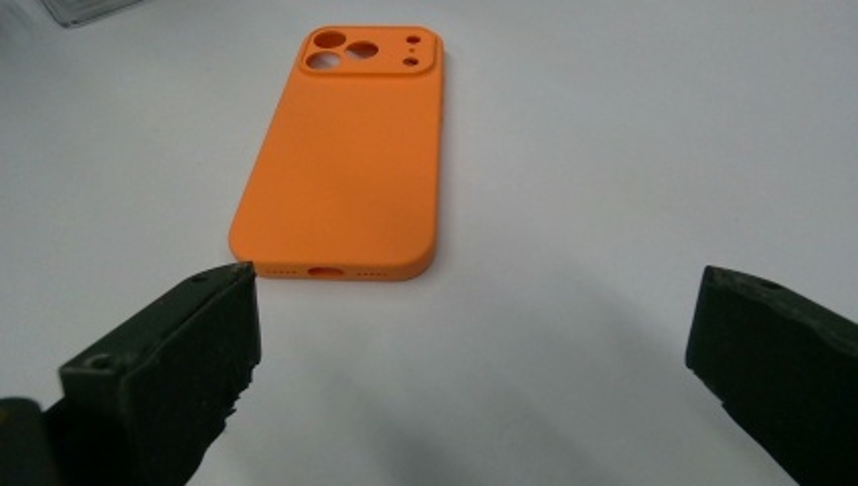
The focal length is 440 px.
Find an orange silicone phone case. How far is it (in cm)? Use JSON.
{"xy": [334, 219], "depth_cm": 16.0}
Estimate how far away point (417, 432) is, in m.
0.127
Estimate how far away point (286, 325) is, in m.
0.148
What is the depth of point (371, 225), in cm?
15.8
